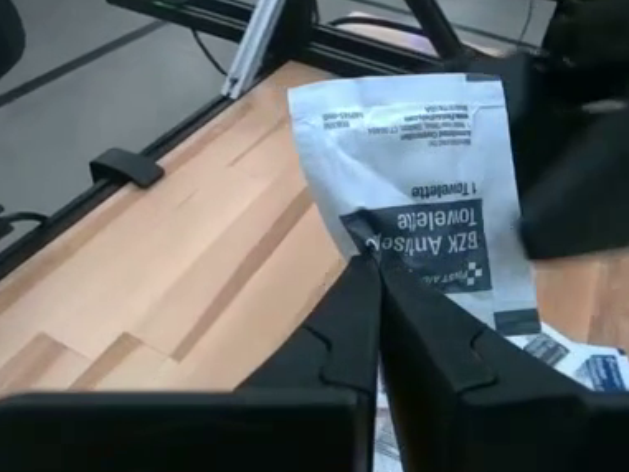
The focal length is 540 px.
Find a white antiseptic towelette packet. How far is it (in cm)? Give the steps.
Pixel: (403, 146)
Edge pixels: (326, 223), (517, 193)
Span in the image = sqrt((517 - 326)**2 + (223 - 193)**2) = 193 px
True span ~ 4.3 cm
Depth = focal length * true span / span in the image = 540 * 4.3 / 193 = 12.0 cm
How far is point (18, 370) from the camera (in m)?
0.310
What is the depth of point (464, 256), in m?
0.117
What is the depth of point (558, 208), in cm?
11.6
